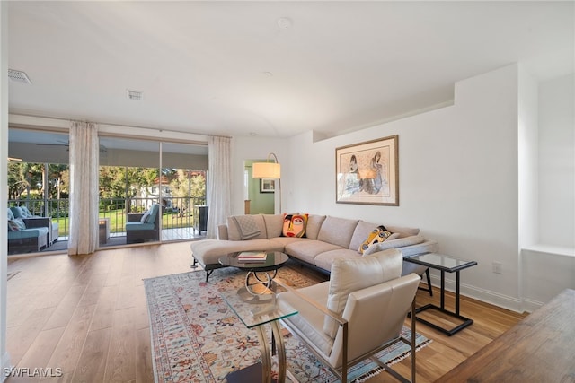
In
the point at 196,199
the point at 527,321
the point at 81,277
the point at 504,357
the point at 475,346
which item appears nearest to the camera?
the point at 504,357

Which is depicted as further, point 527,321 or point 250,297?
point 250,297

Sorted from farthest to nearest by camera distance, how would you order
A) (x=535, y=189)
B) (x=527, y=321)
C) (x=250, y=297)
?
(x=535, y=189), (x=250, y=297), (x=527, y=321)

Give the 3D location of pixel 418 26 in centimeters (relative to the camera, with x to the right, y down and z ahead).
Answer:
(111, -141, 211)

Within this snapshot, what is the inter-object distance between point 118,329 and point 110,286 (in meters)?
1.28

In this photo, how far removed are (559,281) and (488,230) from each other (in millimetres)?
723

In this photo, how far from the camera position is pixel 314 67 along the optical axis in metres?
2.83

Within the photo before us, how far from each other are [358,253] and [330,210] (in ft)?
6.07

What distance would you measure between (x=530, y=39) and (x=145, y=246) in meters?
6.85

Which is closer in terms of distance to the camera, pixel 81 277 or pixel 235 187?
pixel 81 277

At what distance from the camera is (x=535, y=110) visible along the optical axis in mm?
2930

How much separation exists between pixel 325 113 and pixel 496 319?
3613 mm

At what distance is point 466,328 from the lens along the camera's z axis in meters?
2.28

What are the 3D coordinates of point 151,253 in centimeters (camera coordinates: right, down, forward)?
(-272, 124, 496)

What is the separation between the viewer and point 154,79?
3.12 meters

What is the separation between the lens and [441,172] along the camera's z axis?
328 centimetres

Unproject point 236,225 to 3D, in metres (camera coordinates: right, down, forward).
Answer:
(-0.87, 0.59, 4.26)

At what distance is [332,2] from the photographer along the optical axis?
1.85 meters

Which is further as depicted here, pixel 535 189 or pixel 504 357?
pixel 535 189

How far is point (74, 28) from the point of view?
2.17 m

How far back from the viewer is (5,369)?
1688 mm

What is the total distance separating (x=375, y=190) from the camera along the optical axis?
13.7ft

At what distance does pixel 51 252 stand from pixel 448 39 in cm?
701
